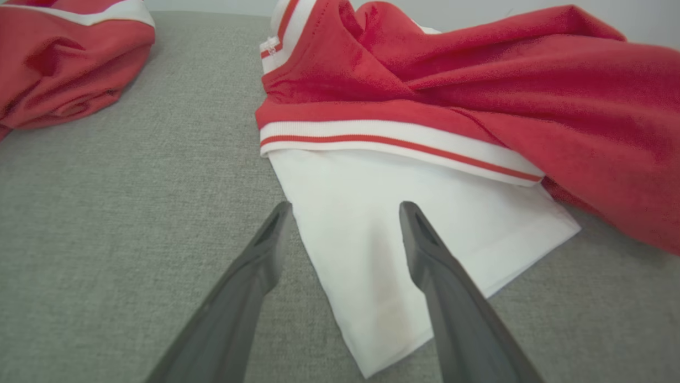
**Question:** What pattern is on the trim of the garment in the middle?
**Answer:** The trim is white with a thin red stripe running along it.

**Question:** Estimate the camera's range to the gray worktop at (116, 223). Give it in m. Leave out the unit.
**Answer:** 0.123

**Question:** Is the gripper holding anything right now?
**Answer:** No, the fingers are open with nothing gripped between them.

**Question:** From where the camera sits, does the point at (141, 64) lie nearer than the point at (377, 269)?
**Answer:** no

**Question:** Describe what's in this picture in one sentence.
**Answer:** Two gray gripper fingers point toward a white cloth partly covered by a red garment with white trim, with more red fabric at the upper left, all on a gray surface.

**Question:** What distance is there between the gray worktop at (116, 223) and the point at (448, 352), in m? Leave out the unit.
**Answer:** 0.144

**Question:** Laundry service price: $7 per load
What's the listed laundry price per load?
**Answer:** It's $7 per load.

